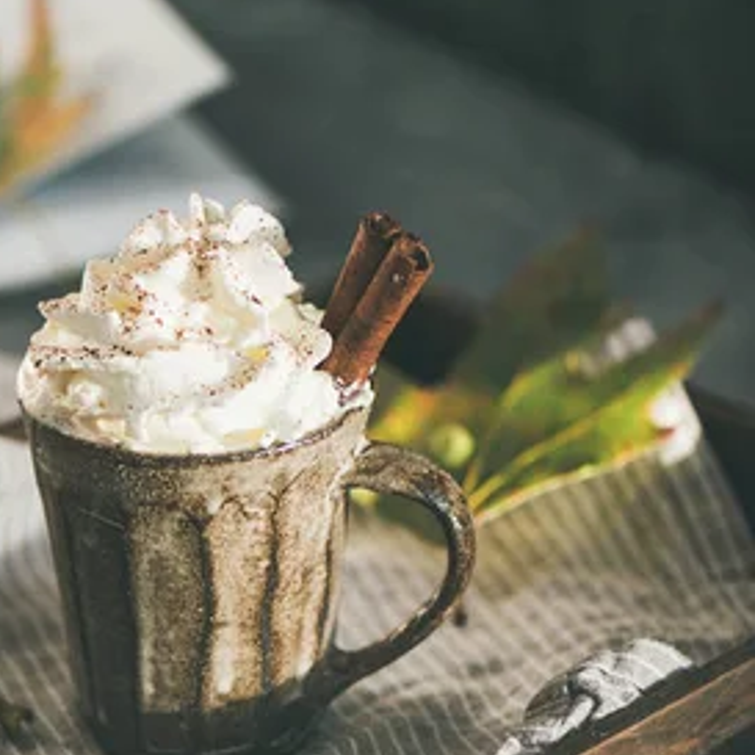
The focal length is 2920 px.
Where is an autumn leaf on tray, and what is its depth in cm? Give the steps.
Position in the image: (546, 385)
Edges: (413, 521), (714, 308)
Apparent span = sqrt((714 - 413)**2 + (521 - 308)**2) = 369 px
True span ~ 10.1 cm
Depth = focal length * true span / apparent span = 2920 * 10.1 / 369 = 79.9 cm
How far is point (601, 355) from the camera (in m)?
0.813
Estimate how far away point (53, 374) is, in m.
0.660
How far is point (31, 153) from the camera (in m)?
1.049
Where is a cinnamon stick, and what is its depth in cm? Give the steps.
Position in the image: (377, 305)
Edges: (341, 383), (416, 236)
Apparent span = sqrt((416 - 341)**2 + (383 - 236)**2) = 165 px
True span ~ 3.7 cm
Depth = focal length * true span / apparent span = 2920 * 3.7 / 165 = 65.5 cm
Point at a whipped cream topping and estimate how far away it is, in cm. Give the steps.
Position in the image: (186, 341)
Edges: (20, 369), (319, 316)
Apparent span = sqrt((319 - 20)**2 + (369 - 316)**2) = 304 px
True span ~ 6.8 cm
Depth = focal length * true span / apparent span = 2920 * 6.8 / 304 = 65.3 cm
